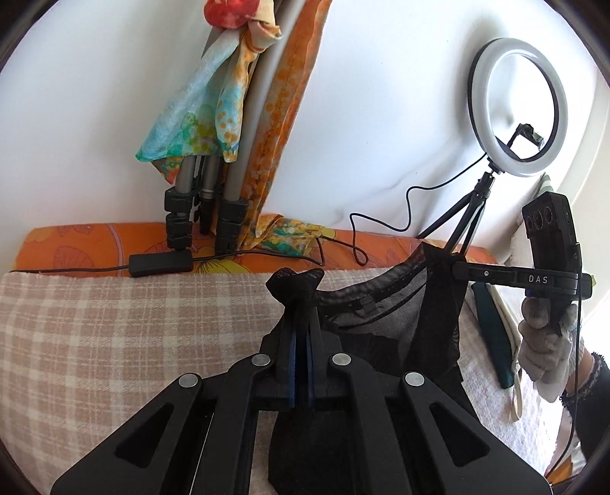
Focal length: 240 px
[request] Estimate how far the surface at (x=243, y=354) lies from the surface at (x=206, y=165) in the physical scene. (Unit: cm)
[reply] Close to 16 cm.
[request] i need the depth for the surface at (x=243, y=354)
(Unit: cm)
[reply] It's about 17 cm away.
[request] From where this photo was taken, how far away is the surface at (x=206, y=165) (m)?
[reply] 0.17 m from the camera.
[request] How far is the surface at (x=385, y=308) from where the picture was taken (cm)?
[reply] It's 18 cm away.
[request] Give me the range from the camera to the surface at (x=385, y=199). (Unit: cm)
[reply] Its depth is about 34 cm.
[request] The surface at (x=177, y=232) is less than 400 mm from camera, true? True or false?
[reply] true
